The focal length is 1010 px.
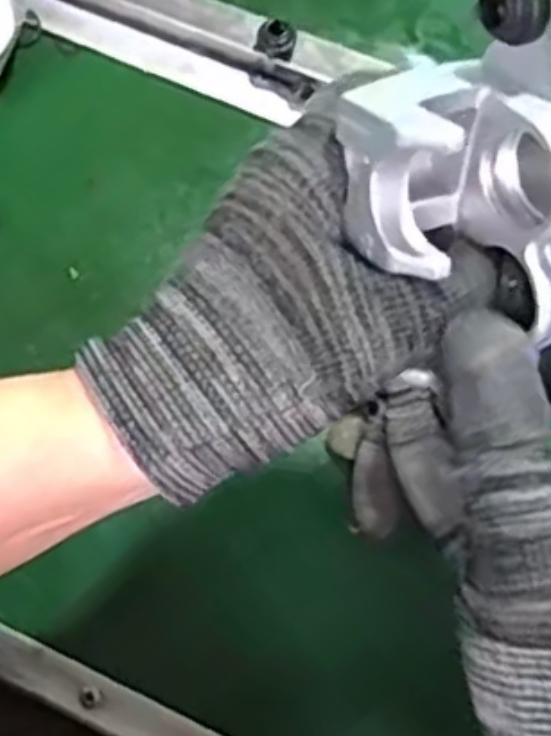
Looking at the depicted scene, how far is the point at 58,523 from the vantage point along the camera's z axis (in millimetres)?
280

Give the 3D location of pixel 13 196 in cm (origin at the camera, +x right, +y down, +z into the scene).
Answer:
(-12.0, -7.8, 45.0)

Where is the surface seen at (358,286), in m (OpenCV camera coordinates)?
(0.020, -0.021, 0.254)

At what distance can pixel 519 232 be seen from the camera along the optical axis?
10.15 inches

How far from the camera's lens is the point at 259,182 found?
257mm

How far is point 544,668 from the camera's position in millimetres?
233

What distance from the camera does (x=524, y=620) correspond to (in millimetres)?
233

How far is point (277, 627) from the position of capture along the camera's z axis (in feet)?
1.34

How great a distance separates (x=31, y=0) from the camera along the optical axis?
0.47 meters

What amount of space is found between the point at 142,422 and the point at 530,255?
106 millimetres

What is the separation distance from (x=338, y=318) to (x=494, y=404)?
43mm

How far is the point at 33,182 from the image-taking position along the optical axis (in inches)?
17.79

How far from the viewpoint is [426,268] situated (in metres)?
0.25

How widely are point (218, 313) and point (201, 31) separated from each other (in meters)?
0.26

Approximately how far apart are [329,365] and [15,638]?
20.4 cm

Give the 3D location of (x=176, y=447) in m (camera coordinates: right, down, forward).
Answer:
(-0.025, 0.020, 0.250)
